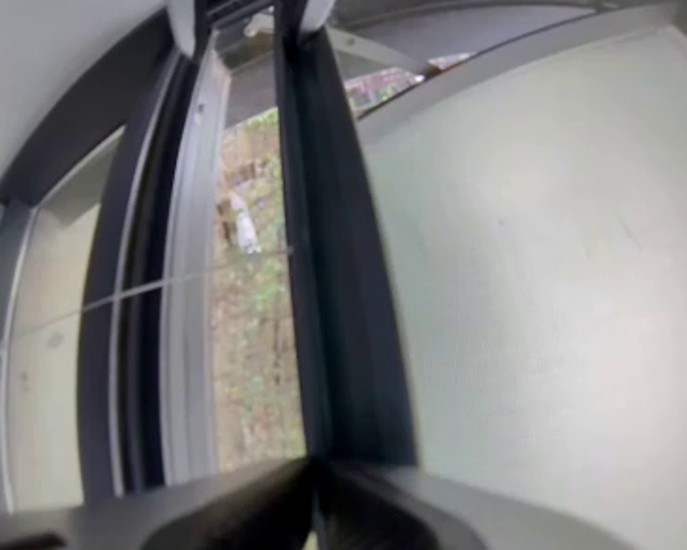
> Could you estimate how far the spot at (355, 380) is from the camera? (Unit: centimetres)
Around 11.0 centimetres
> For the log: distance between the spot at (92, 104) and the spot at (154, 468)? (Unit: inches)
Around 23.7 inches
